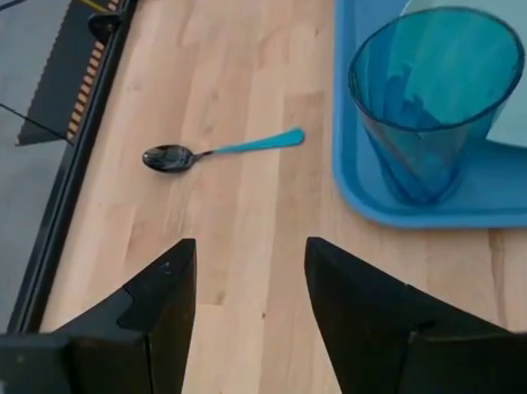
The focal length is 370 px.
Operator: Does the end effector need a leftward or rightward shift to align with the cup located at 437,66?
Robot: right
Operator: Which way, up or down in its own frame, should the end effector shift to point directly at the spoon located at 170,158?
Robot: down
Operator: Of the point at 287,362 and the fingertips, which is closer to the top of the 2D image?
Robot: the fingertips
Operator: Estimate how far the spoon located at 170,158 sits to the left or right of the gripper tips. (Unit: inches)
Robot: left by 2.8 in
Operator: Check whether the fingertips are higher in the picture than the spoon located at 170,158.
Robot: no
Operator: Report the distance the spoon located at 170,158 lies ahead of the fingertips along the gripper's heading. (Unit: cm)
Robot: 35.3 cm
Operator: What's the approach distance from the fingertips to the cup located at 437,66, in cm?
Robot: 17.2 cm
